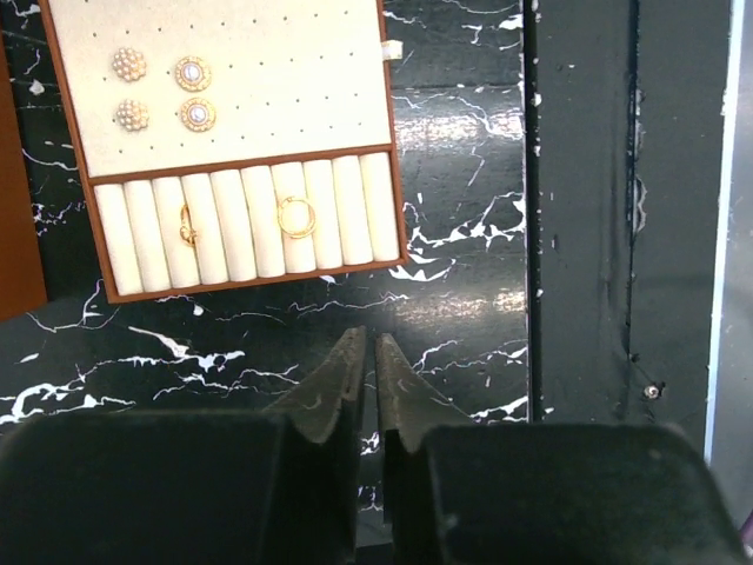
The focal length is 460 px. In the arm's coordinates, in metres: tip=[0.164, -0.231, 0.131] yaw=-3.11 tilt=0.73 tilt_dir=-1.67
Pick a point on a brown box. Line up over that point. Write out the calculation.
Brown box: at (90, 181)
Spot straight below the gripper: (349, 289)
Gap right in the image ~ -0.127 m
Gap up in the image ~ 0.057 m
Image right, in the arm's axes = (cos(yaw), sin(yaw)) = (cos(-3.11), sin(-3.11)) = (-1.000, -0.032)
Image up, in the arm's axes = (-sin(yaw), cos(yaw)) = (0.032, -1.000)
Move = gap right * image right + gap up * image up = -0.127 * (-1.000, -0.032) + 0.057 * (0.032, -1.000) = (0.129, -0.053) m
New position = tip + move = (0.164, -0.231) + (0.129, -0.053) = (0.293, -0.284) m
Length of the move = sqrt(0.129**2 + (-0.053)**2) = 0.139 m
Lined up to begin with (within 0.02 m)? 0.139 >= 0.02, so no
